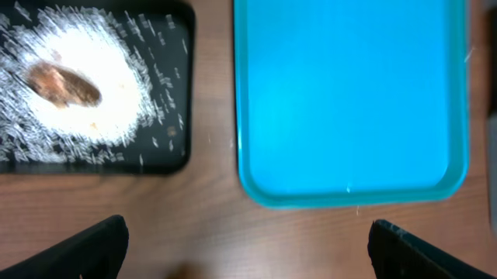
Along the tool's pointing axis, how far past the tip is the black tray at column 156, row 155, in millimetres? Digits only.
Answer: 178
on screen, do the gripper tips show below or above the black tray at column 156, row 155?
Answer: below
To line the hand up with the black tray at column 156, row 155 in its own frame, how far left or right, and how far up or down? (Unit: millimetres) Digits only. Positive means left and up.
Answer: 105, -69
